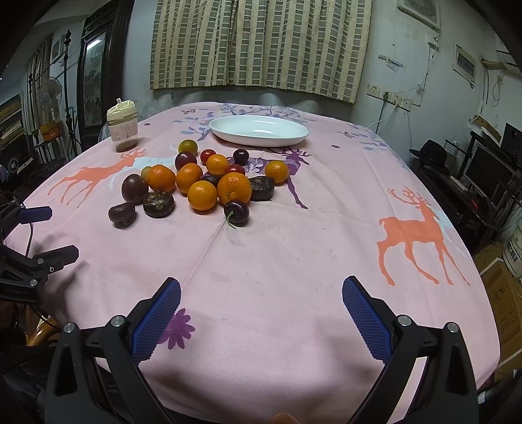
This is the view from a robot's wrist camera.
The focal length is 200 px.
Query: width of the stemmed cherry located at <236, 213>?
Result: Best guess: 2.8 cm.
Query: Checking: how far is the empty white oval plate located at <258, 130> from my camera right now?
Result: 51.8 cm or so.
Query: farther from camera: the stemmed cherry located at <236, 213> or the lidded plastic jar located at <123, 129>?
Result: It's the lidded plastic jar.
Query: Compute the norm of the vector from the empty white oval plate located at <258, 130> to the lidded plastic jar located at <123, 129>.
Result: Somewhere around 36.2 cm.
